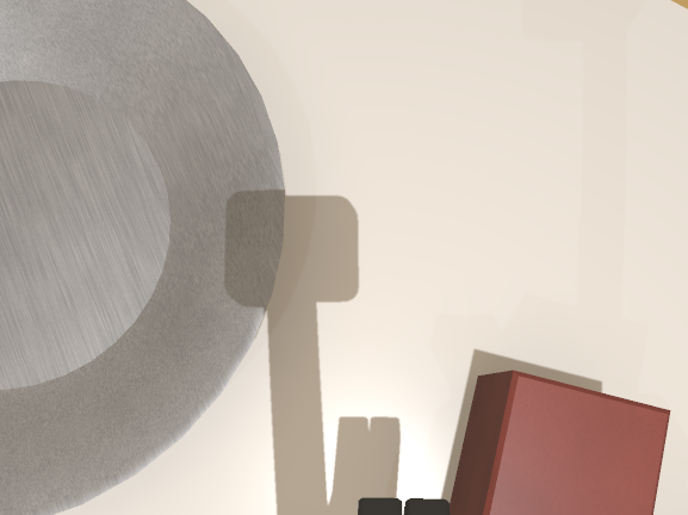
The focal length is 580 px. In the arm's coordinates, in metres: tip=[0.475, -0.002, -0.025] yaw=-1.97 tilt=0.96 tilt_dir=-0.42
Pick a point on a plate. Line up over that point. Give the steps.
Plate: pixel (82, 240)
Where the gripper would land if it went straight down: (380, 468)
Error right in the image ≈ -0.107 m
Error up in the image ≈ 0.077 m
Image right, in the arm's axes = (cos(yaw), sin(yaw)) = (cos(-1.97), sin(-1.97)) = (-0.389, -0.921)
Image up, in the arm's axes = (-sin(yaw), cos(yaw)) = (0.921, -0.389)
Move = error right × image right + error up × image up = -0.107 × (-0.389, -0.921) + 0.077 × (0.921, -0.389) = (0.113, 0.069) m
Goal = tip + move = (0.475, -0.002) + (0.113, 0.069) = (0.588, 0.067) m
Length of the move = √(0.113² + 0.069²) = 0.132 m
Lined up before the move (within 0.02 m)? 0.132 ≥ 0.02, so no
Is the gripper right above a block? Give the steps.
Block: pixel (558, 483)
Where the gripper would land if it went straight down: (380, 468)
Error right in the image ≈ 0.046 m
Error up in the image ≈ 0.002 m
Image right, in the arm's axes = (cos(yaw), sin(yaw)) = (cos(-1.97), sin(-1.97)) = (-0.389, -0.921)
Image up, in the arm's axes = (-sin(yaw), cos(yaw)) = (0.921, -0.389)
Move = error right × image right + error up × image up = 0.046 × (-0.389, -0.921) + 0.002 × (0.921, -0.389) = (-0.016, -0.043) m
Goal = tip + move = (0.475, -0.002) + (-0.016, -0.043) = (0.459, -0.045) m
Length of the move = √((-0.016)² + (-0.043)²) = 0.046 m
Lined up (within 0.02 m)? 0.046 ≥ 0.02, so no
